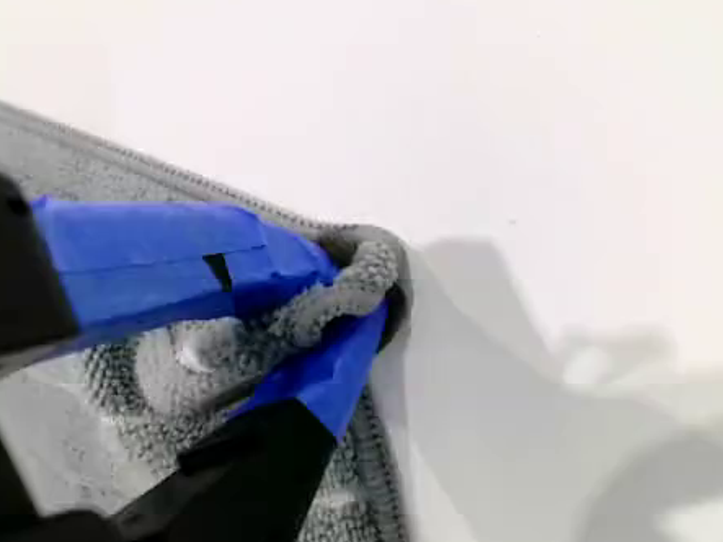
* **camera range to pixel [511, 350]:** 13.0 cm
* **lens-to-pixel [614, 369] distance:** 12.0 cm
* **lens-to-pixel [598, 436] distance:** 12.5 cm
